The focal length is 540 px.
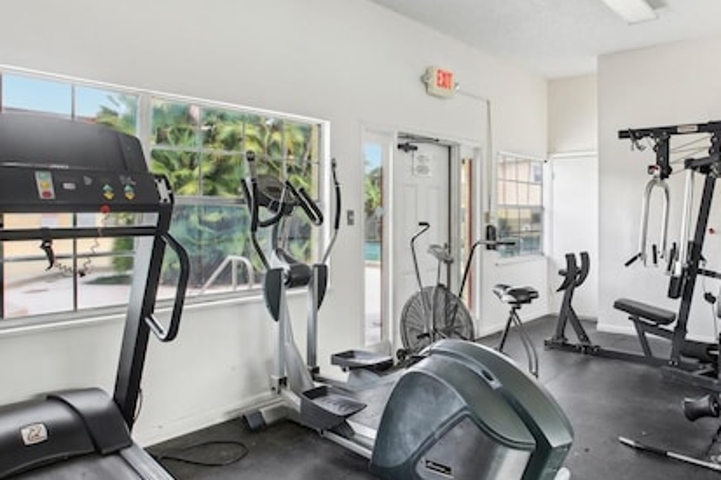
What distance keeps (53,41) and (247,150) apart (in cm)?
121

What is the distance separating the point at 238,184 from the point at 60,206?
159cm

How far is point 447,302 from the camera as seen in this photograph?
4.53 meters

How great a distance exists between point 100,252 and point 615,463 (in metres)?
3.16

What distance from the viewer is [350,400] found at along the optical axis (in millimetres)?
3376

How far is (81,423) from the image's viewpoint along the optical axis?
2.72 metres

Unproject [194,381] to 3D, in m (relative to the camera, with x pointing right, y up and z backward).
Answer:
(-1.02, -0.89, -3.58)

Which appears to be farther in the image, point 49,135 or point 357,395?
point 357,395

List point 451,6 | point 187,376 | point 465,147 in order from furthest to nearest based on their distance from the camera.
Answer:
1. point 465,147
2. point 451,6
3. point 187,376

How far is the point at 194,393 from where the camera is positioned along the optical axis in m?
3.57

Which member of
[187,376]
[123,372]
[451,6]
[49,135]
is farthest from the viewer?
[451,6]

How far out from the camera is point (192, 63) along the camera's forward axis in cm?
355

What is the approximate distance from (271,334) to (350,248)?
94 cm

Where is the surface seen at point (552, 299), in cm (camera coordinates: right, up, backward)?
(257, -79, -698)

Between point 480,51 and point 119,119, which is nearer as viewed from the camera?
point 119,119

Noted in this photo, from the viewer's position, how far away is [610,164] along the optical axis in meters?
5.75

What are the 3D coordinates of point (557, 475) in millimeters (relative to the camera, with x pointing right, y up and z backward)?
(946, -1128, -2487)

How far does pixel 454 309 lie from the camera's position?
14.9ft

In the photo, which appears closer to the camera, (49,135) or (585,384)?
(49,135)

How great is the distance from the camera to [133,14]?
3299mm

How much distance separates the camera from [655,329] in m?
4.19

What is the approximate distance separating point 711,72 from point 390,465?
498 centimetres

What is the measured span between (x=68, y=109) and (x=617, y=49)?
5.15m
